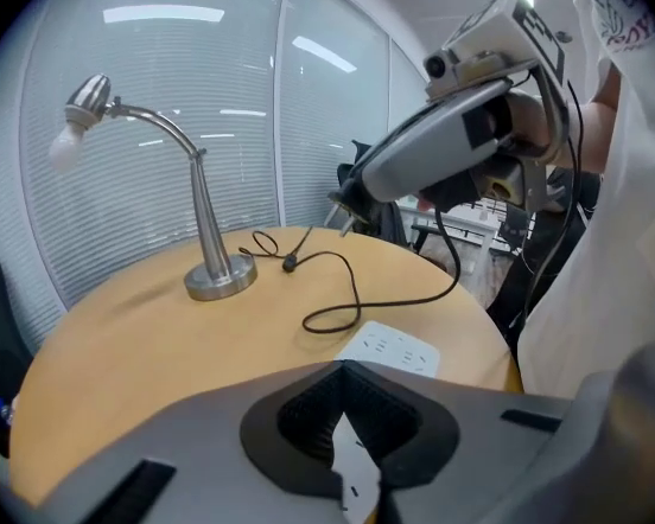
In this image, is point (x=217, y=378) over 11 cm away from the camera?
yes

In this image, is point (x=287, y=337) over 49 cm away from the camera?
no

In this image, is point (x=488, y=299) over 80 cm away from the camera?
yes

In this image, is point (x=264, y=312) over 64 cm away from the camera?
no

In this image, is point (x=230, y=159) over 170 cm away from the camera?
no

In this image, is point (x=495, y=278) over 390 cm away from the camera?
no

